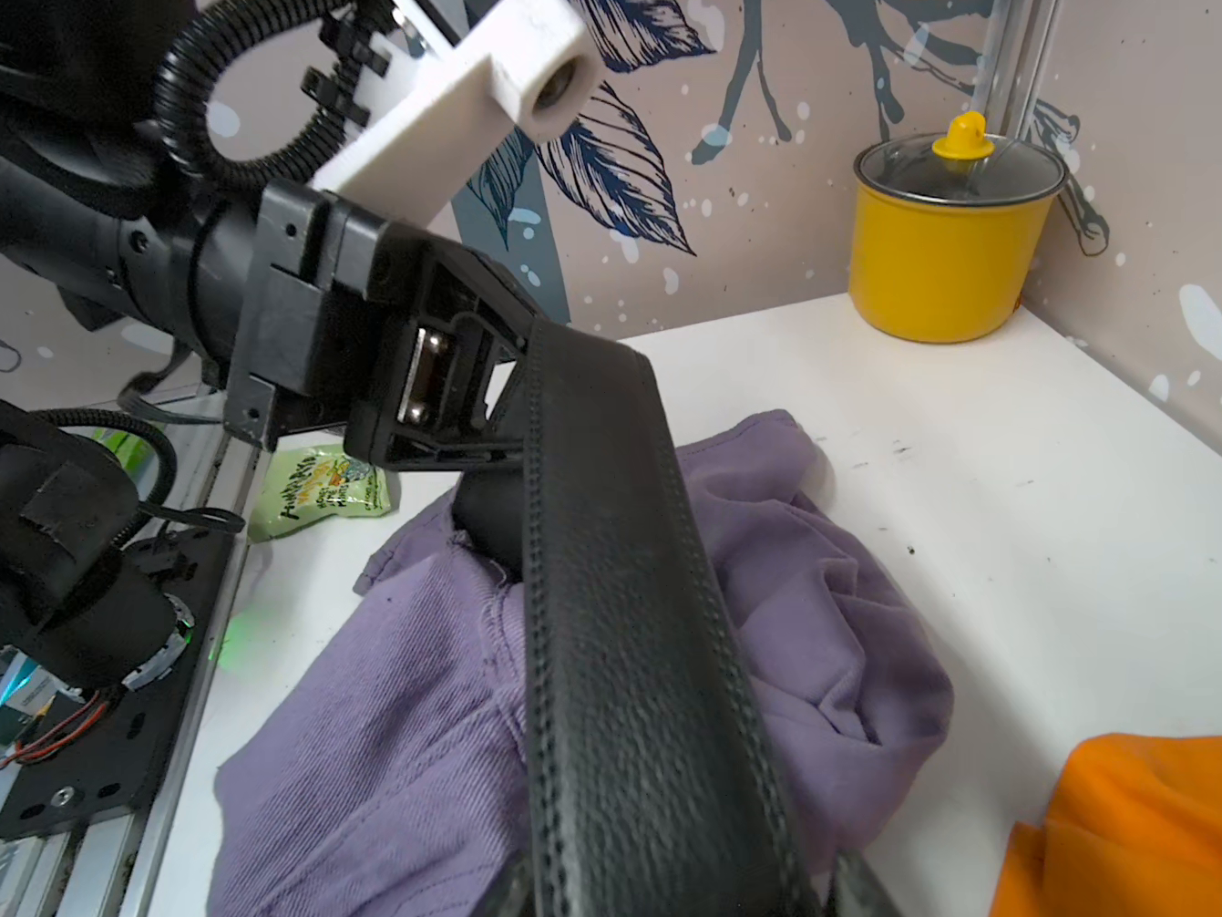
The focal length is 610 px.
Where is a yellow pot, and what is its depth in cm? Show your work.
Location: (959, 190)
Endpoints: (858, 194), (1031, 261)
Span in pixels = √((1031 - 858)² + (261 - 194)²) = 186 px
Actual span ≈ 15.7 cm
Depth = focal length × actual span / span in pixels = 610 × 15.7 / 186 = 51.5 cm
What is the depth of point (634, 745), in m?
0.09
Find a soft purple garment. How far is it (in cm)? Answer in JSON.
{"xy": [370, 795], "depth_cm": 17.5}
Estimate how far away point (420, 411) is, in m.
0.19
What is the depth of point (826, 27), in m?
0.55
